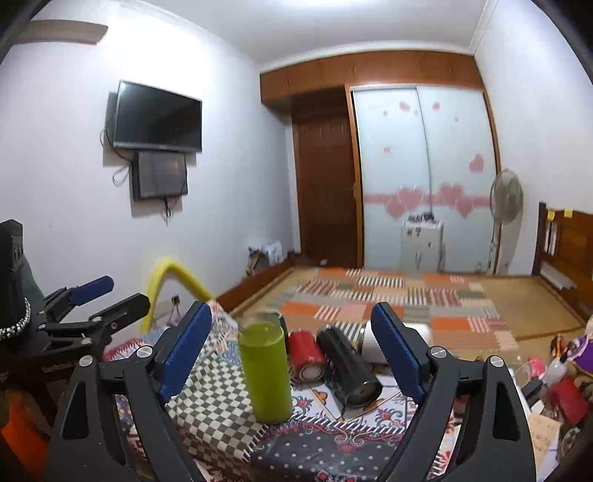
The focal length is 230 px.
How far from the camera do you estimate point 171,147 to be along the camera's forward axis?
4.000 feet

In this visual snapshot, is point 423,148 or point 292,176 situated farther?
point 292,176

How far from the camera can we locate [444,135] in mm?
1614

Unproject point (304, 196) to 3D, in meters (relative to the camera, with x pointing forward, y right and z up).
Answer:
(3.008, 0.199, 0.659)

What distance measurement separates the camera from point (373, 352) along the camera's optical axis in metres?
0.364

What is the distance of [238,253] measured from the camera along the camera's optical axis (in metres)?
2.065

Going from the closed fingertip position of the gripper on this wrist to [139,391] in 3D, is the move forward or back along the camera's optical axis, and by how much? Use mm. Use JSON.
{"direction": "back", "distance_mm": 81}

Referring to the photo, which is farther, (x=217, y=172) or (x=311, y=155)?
(x=311, y=155)

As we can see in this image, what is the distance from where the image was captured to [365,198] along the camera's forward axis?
212.8 centimetres

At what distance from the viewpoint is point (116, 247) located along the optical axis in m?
1.004

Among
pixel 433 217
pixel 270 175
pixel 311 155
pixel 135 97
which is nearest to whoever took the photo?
pixel 135 97

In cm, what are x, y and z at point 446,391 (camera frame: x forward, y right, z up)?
(4.4, 4.5, -4.2)

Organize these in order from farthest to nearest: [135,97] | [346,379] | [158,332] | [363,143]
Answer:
[363,143]
[135,97]
[158,332]
[346,379]

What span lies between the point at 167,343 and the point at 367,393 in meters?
0.334

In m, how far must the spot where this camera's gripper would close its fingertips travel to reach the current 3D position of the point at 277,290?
1.162

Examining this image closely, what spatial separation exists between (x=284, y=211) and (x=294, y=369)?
2.641 meters

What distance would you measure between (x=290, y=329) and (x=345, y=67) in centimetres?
245.4

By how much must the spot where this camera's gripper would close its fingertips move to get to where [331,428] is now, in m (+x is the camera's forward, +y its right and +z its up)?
(0.121, 0.059, -0.229)

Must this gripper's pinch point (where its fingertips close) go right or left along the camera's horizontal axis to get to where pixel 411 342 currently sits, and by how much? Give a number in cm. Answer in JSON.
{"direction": "right", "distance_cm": 4.4}

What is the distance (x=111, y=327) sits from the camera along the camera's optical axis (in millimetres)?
101

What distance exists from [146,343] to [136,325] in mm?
763

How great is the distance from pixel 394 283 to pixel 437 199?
1.176 m

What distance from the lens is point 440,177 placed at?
5.703 ft

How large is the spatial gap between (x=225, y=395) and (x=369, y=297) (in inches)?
35.41

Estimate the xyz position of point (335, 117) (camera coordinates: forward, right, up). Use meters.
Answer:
(2.570, 0.585, 1.644)

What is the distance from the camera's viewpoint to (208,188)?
1.675m

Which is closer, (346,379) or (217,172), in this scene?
(346,379)
